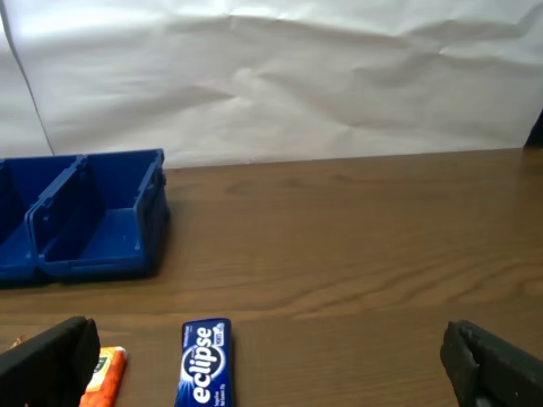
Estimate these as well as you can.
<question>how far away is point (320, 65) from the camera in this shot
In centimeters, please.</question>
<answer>55.1 cm.</answer>
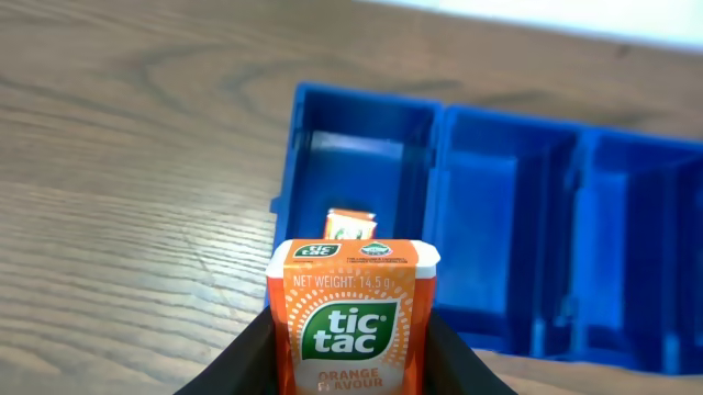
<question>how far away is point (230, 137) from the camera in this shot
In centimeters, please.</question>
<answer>30.5 cm.</answer>
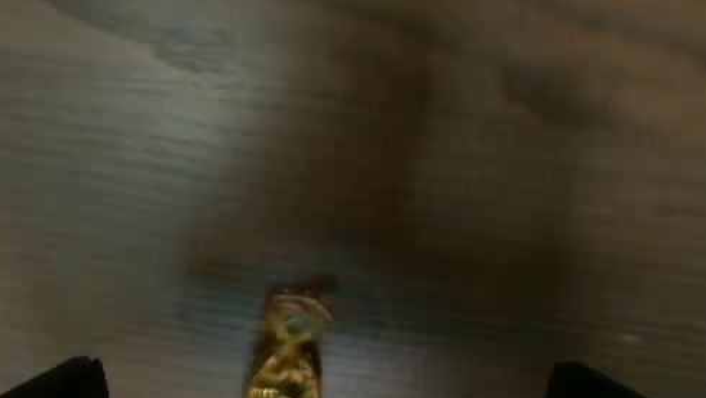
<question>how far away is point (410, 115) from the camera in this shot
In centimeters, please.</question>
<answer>11.5 cm.</answer>
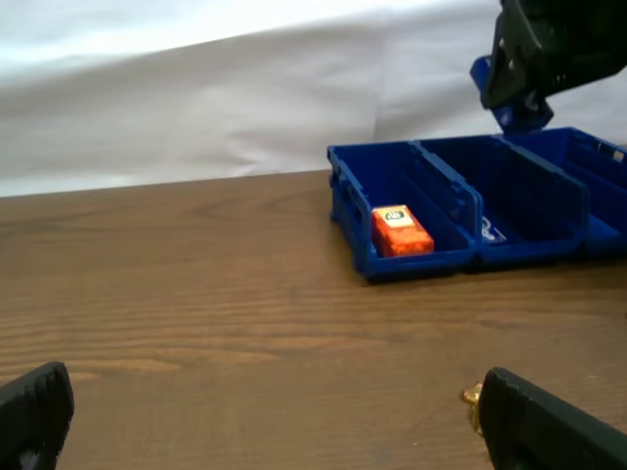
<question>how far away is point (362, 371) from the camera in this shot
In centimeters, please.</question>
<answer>31.5 cm.</answer>
